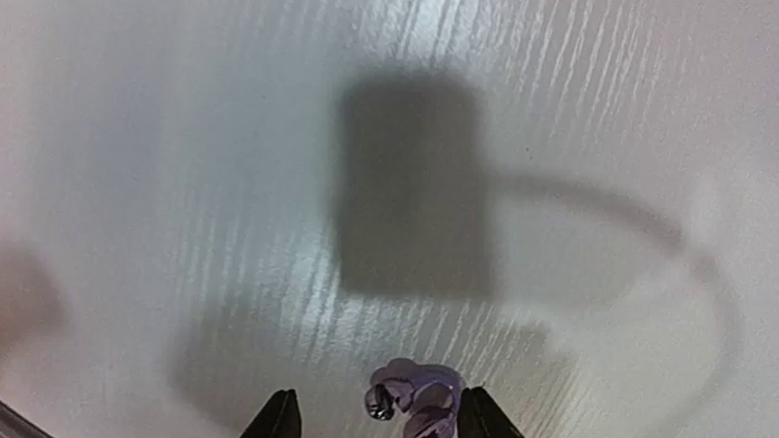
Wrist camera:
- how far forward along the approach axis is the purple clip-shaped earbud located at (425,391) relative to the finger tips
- approx. 3.2 centimeters
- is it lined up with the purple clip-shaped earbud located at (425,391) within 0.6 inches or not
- no
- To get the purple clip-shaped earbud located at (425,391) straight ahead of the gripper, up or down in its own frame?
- down
